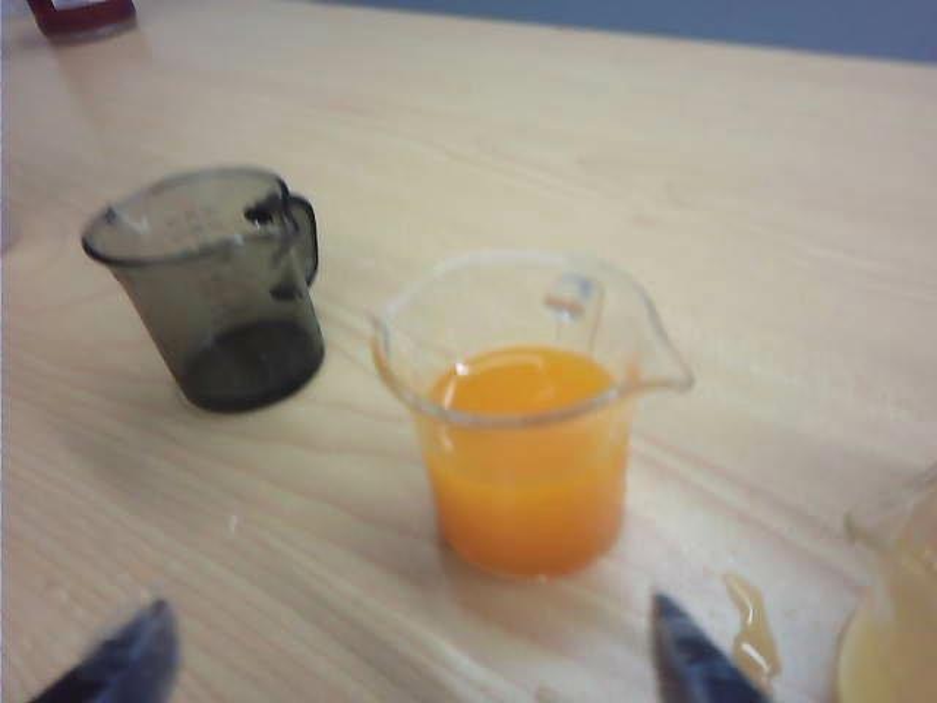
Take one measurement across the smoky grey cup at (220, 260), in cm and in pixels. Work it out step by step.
Physical size ≈ 8.0 cm
Edges: (164, 179), (305, 384)
Size in pixels = √((305 - 164)² + (384 - 179)²) = 249 px
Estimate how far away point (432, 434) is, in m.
0.144
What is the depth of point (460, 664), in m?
0.149
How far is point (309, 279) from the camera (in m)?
0.244
